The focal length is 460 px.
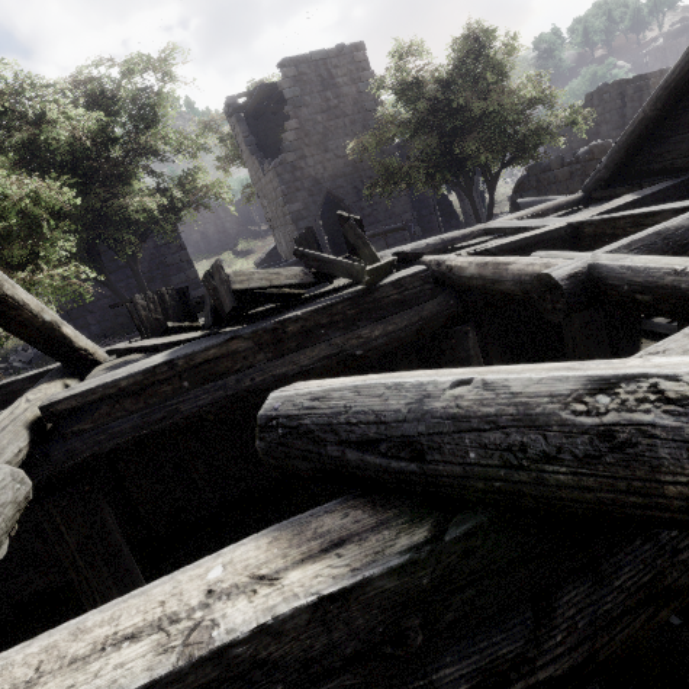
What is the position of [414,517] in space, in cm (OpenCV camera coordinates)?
(23, 56, 151)

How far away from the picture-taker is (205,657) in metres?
1.28

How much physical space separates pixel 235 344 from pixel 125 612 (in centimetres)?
373

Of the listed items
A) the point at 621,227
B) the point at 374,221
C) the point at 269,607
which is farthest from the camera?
the point at 374,221

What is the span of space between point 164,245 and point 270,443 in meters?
19.6

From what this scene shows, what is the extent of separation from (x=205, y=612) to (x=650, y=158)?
8.95m

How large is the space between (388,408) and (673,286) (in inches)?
93.4

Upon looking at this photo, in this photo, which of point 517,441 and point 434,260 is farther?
point 434,260

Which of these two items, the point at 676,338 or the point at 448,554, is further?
the point at 676,338

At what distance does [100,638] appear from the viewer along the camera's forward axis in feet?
4.71

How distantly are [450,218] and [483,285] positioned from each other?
25327 mm

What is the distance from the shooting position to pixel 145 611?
1.48 m

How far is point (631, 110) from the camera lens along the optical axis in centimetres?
2020

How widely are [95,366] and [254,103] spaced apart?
19.0 m

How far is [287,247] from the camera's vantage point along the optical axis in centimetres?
2436

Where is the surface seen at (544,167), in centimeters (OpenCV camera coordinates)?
(662, -586, 1454)

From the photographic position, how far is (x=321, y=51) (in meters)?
20.3

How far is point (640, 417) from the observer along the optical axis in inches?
41.3

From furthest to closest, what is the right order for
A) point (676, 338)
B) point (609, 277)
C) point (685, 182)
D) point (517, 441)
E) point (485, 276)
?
point (685, 182) > point (485, 276) > point (609, 277) > point (676, 338) > point (517, 441)

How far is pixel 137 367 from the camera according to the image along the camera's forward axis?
5.07m

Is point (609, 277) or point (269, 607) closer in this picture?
point (269, 607)

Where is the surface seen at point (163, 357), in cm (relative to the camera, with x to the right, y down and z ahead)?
(-189, 12, 513)

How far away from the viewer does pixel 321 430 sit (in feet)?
5.80
